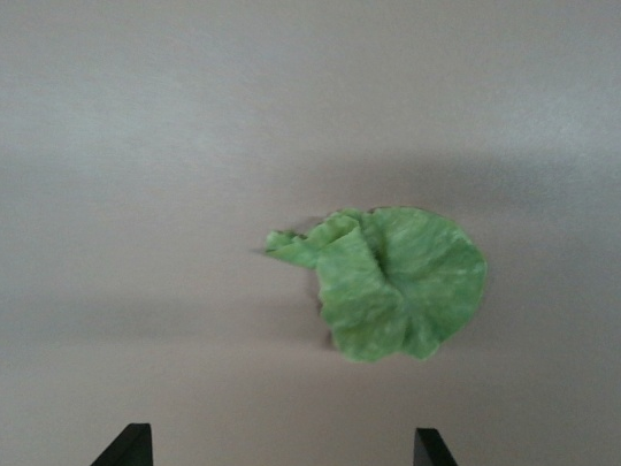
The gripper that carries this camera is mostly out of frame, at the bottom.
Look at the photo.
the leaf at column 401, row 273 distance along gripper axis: 14 cm
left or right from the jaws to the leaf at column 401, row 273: right
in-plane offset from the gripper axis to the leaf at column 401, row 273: 7 cm to the right, then 6 cm up
